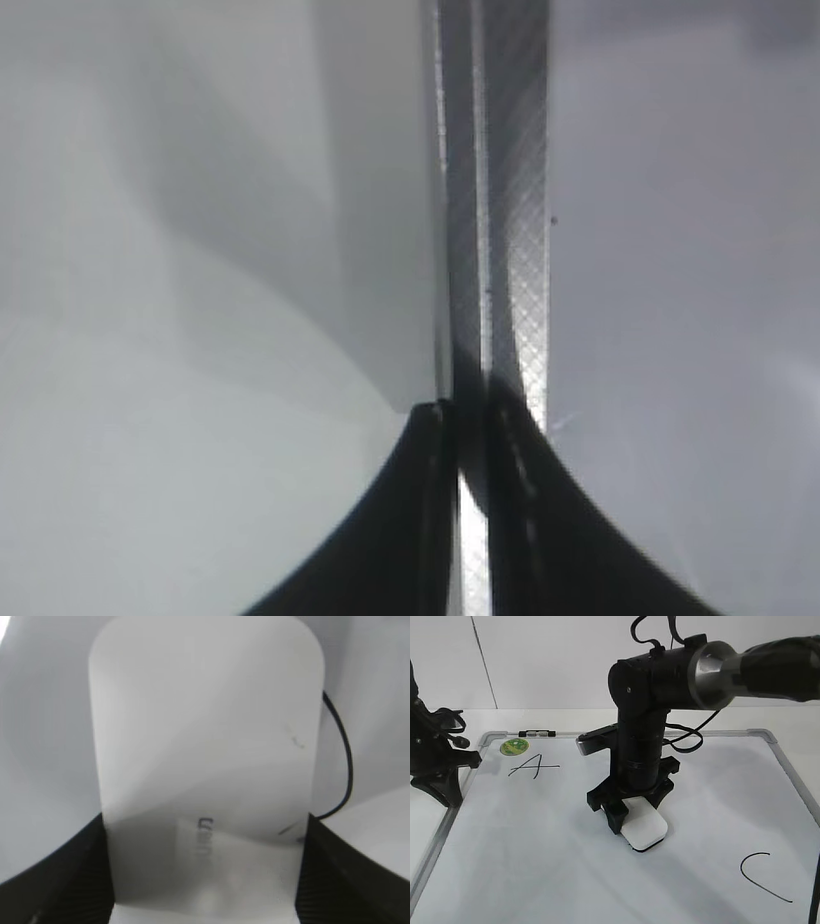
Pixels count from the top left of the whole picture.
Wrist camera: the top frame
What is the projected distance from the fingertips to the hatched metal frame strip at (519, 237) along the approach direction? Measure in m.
0.019 m
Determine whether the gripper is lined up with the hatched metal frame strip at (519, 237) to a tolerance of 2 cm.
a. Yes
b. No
b
